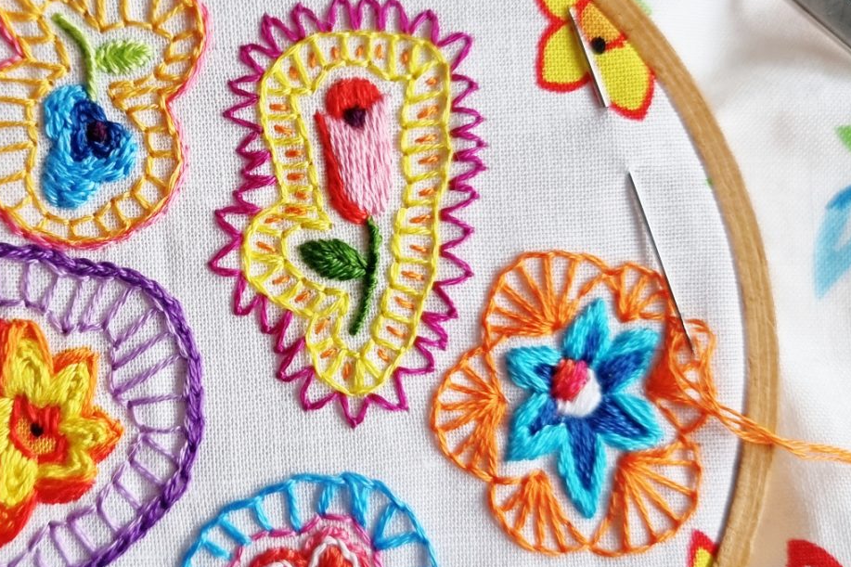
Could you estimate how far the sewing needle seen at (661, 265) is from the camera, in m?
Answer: Somewhere near 0.218 metres.
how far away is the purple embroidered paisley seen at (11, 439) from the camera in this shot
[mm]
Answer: Looks like 210 millimetres.
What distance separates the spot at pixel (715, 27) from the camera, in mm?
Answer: The spot at pixel (715, 27) sits about 245 millimetres away.
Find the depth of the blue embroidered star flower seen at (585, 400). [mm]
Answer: Estimated at 215 millimetres.
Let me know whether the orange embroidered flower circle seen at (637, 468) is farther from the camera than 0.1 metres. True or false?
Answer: True.
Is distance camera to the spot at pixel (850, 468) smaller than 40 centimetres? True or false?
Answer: True.
